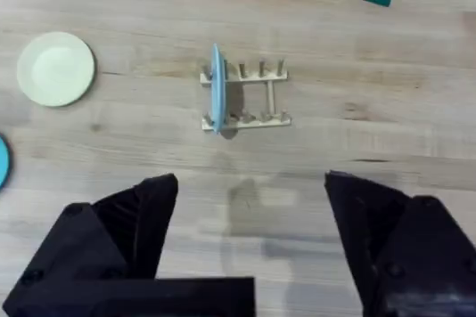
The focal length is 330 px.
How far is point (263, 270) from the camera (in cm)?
45.6
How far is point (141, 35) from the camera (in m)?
0.49
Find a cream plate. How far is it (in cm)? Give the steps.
Location: (55, 63)
Opposite edges: (17, 69), (94, 69)
Apparent size = 94 - 17 = 77 px
Actual size ≈ 11.6 cm
Depth = focal length · actual size / apparent size = 330 · 11.6 / 77 = 49.7 cm
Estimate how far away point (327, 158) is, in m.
0.47
